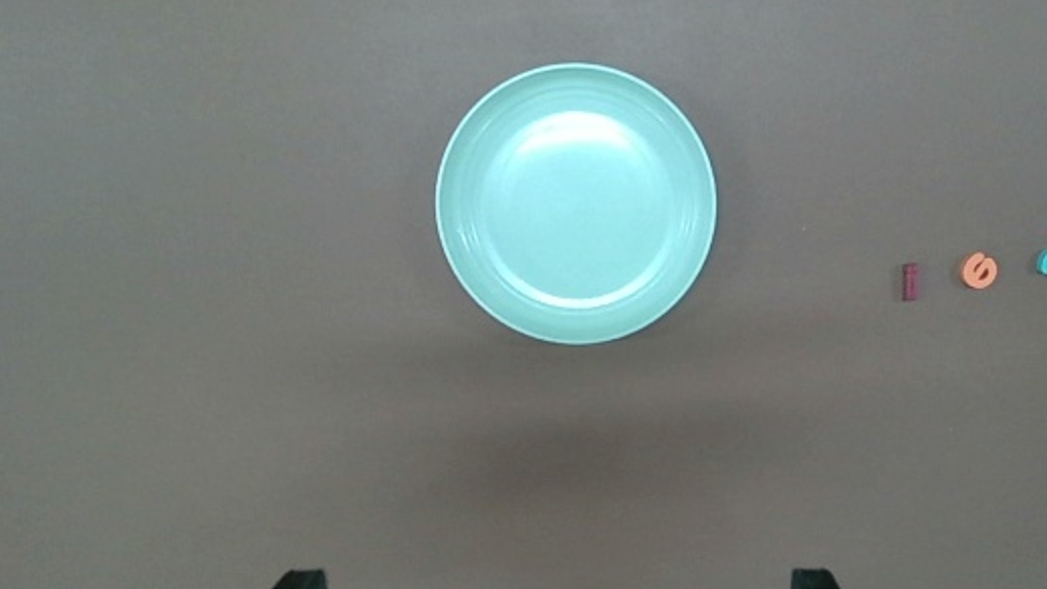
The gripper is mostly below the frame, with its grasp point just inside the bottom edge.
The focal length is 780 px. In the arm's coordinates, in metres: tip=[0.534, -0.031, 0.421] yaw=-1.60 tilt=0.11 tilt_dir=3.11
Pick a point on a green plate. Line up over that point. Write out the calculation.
Green plate: at (575, 192)
Going straight down, the gripper lands at: (596, 264)
Gap right in the picture ≈ -0.014 m
Gap up in the picture ≈ 0.054 m
Picture right, in the arm's axes = (cos(yaw), sin(yaw)) = (cos(-1.60), sin(-1.60)) = (-0.029, -1.000)
Picture up, in the arm's axes = (-sin(yaw), cos(yaw)) = (1.000, -0.029)
Move = gap right * picture right + gap up * picture up = -0.014 * (-0.029, -1.000) + 0.054 * (1.000, -0.029) = (0.054, 0.012) m
New position = tip + move = (0.534, -0.031) + (0.054, 0.012) = (0.588, -0.019) m
Length of the move = sqrt(0.054^2 + 0.012^2) = 0.055 m
Already lined up (within 0.02 m)? 0.055 >= 0.02, so no
